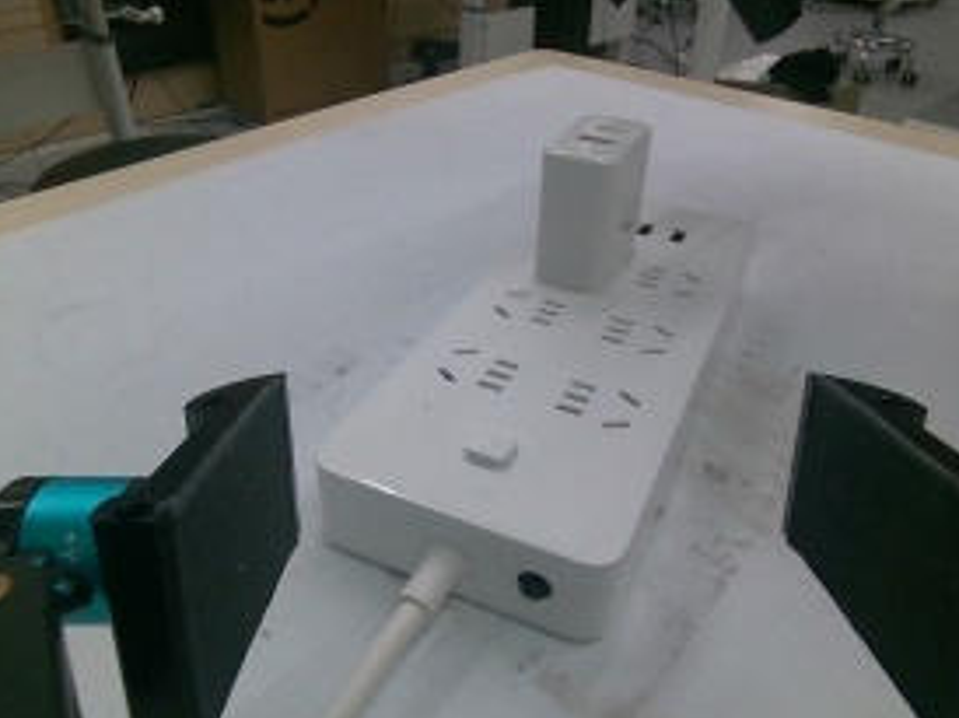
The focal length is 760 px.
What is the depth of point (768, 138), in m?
0.509
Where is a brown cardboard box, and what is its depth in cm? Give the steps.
Location: (302, 43)
Endpoints: (218, 59), (386, 59)
Size in pixels = 386 - 218 = 168 px
Physical size: about 59.7 cm
Depth = focal length * physical size / size in pixels = 760 * 59.7 / 168 = 270.1 cm
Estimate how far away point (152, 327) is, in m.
0.307
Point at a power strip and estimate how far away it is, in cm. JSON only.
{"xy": [498, 460], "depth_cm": 20.0}
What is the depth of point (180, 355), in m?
0.293
